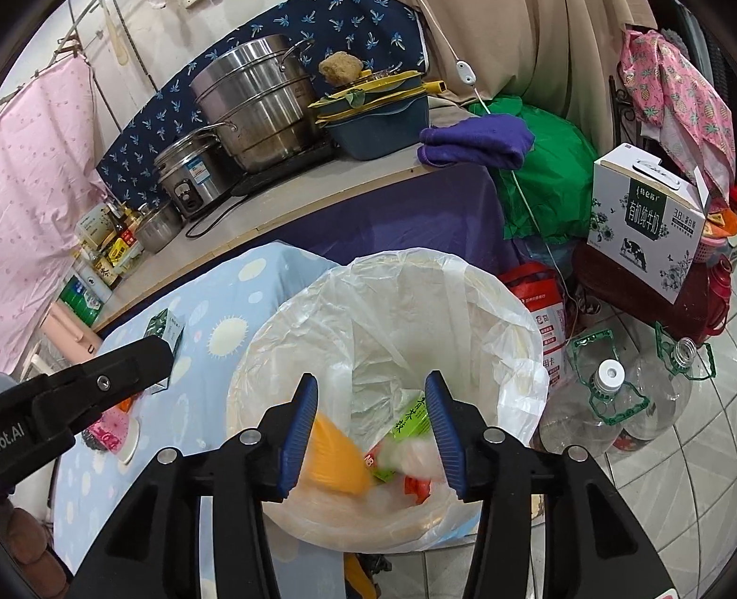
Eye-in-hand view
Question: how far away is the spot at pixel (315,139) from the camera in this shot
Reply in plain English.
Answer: It's 62.6 cm away.

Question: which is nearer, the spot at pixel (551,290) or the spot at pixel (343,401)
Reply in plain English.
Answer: Should be the spot at pixel (343,401).

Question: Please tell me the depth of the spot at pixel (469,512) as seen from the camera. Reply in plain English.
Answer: 11.2 cm, roughly.

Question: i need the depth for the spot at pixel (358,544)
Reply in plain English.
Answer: The depth is 11.9 cm.

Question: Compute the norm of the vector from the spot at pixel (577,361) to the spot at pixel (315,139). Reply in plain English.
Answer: About 78.7 cm.

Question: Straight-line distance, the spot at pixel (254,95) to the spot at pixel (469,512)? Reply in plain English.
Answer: Straight line: 72.6 cm.

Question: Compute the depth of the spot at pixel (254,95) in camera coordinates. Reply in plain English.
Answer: Its depth is about 48.2 cm.

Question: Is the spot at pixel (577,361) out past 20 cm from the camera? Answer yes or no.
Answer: Yes.

